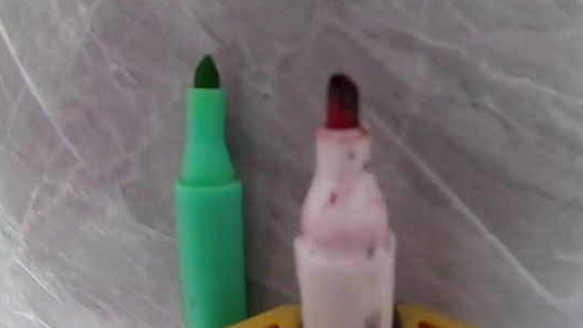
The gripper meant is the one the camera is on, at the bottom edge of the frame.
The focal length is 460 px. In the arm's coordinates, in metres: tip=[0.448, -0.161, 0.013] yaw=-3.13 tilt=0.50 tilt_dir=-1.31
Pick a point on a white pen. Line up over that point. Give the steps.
White pen: at (344, 265)
Spot straight below the gripper: (363, 321)
Error right in the image: about -0.001 m
Error up in the image: about 0.024 m
Image right, in the arm's axes = (cos(yaw), sin(yaw)) = (cos(-3.13), sin(-3.13)) = (-1.000, -0.012)
Image up, in the arm's axes = (-sin(yaw), cos(yaw)) = (0.012, -1.000)
Move = error right * image right + error up * image up = -0.001 * (-1.000, -0.012) + 0.024 * (0.012, -1.000) = (0.001, -0.024) m
New position = tip + move = (0.448, -0.161) + (0.001, -0.024) = (0.449, -0.185) m
Distance to move = sqrt(0.001^2 + (-0.024)^2) = 0.024 m
Lined up before the move (within 0.02 m)? 0.024 >= 0.02, so no
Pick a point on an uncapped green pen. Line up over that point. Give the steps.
Uncapped green pen: at (209, 232)
Spot straight below the gripper: (363, 321)
Error right in the image: about -0.031 m
Error up in the image: about 0.020 m
Image right, in the arm's axes = (cos(yaw), sin(yaw)) = (cos(-3.13), sin(-3.13)) = (-1.000, -0.012)
Image up, in the arm's axes = (-sin(yaw), cos(yaw)) = (0.012, -1.000)
Move = error right * image right + error up * image up = -0.031 * (-1.000, -0.012) + 0.020 * (0.012, -1.000) = (0.031, -0.020) m
New position = tip + move = (0.448, -0.161) + (0.031, -0.020) = (0.479, -0.181) m
Distance to move = sqrt(0.031^2 + (-0.020)^2) = 0.037 m
Lined up before the move (within 0.02 m)? 0.037 >= 0.02, so no
